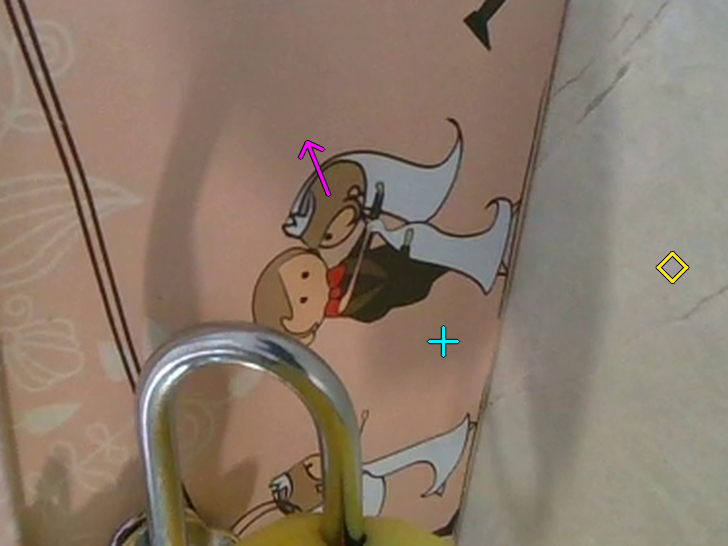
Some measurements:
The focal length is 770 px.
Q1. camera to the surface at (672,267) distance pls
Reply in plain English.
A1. 89 mm.

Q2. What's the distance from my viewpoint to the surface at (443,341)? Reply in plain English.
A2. Looks like 109 mm.

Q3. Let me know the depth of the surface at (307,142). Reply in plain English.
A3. About 83 mm from the camera.

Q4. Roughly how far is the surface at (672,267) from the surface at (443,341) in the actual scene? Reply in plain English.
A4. They're about 33 mm apart.

